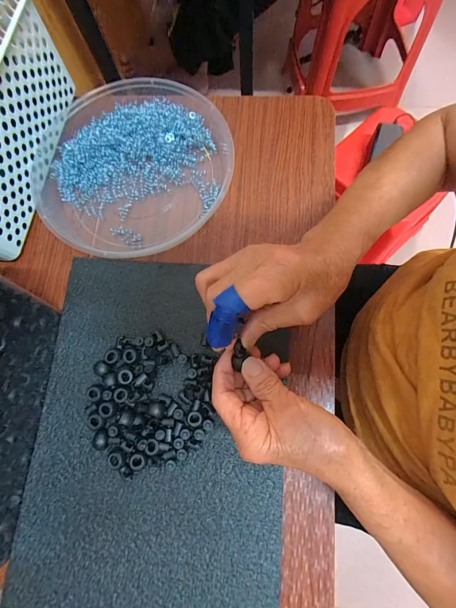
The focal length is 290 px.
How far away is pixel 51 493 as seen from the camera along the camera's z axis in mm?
284

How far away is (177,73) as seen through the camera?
98.0cm

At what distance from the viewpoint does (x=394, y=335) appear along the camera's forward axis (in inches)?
11.94

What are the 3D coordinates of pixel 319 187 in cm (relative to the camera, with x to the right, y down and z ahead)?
(11.1, -14.3, 35.4)

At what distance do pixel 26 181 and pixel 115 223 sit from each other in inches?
4.35

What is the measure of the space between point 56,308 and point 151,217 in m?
0.153

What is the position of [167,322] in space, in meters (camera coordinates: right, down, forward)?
(-0.066, 0.020, 0.313)

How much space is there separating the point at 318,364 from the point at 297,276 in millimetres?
152

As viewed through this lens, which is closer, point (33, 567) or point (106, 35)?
point (33, 567)

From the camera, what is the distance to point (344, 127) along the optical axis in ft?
3.265

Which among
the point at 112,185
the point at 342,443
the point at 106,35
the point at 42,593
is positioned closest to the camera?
the point at 342,443

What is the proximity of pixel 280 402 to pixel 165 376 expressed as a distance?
135mm

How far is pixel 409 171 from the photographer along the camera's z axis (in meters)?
0.263

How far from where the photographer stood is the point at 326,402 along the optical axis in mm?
296

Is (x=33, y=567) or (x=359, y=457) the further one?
(x=33, y=567)

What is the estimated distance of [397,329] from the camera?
30.3 cm

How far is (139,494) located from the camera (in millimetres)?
277

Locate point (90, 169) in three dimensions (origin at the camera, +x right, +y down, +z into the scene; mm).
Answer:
(-171, -167, 360)

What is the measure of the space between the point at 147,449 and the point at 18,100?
1.271 ft

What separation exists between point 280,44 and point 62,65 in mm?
1118

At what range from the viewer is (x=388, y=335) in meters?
0.309

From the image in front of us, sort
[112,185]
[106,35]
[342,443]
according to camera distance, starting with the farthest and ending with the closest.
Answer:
[106,35] > [112,185] > [342,443]
